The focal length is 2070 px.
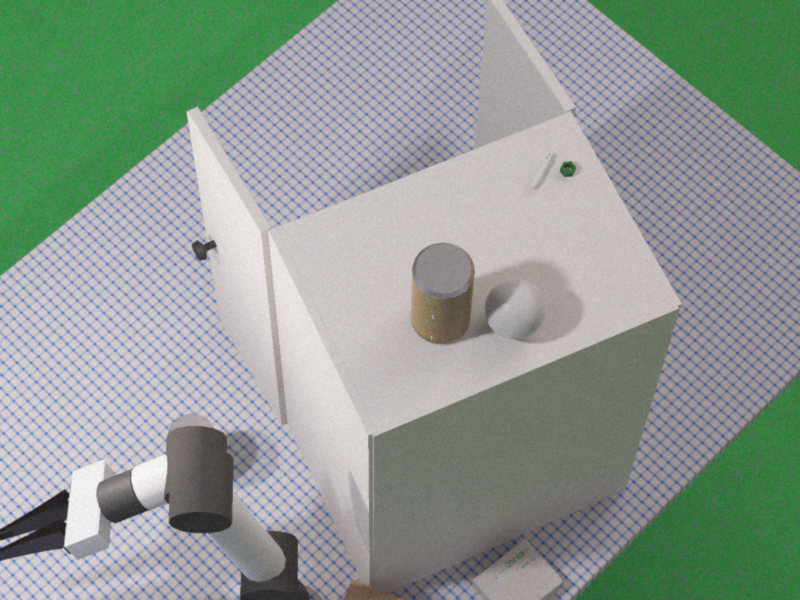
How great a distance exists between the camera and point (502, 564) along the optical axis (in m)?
2.722

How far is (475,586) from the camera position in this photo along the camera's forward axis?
107.15 inches

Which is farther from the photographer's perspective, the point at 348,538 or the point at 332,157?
the point at 332,157

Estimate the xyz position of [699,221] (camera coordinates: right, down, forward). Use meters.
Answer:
(0.430, -0.113, 2.982)

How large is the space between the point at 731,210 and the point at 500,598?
2.254 ft

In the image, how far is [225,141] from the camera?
303.2cm

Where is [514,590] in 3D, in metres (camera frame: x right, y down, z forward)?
(0.149, 0.379, 2.706)

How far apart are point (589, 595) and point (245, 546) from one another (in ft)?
3.928

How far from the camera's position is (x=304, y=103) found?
3.062 metres

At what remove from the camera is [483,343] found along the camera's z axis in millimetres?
2274

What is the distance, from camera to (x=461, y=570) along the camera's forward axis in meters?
2.746

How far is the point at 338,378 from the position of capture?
7.435 feet

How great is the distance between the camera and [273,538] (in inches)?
100.19

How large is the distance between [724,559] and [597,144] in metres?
0.863

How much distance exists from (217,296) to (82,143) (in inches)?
44.55

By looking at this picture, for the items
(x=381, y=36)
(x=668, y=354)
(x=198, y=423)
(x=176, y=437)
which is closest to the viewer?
(x=176, y=437)

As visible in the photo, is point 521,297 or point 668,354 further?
point 668,354
